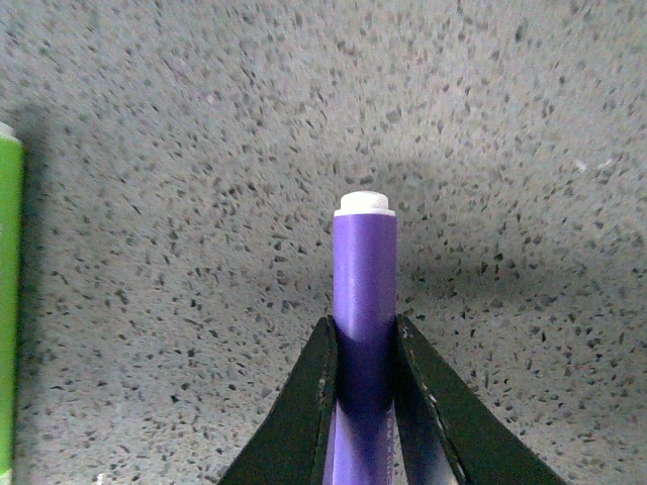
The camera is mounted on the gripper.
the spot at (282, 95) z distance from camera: 11.8 cm
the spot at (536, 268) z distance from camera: 11.3 cm
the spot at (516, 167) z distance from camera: 11.4 cm
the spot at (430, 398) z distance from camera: 7.0 cm
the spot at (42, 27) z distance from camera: 12.3 cm
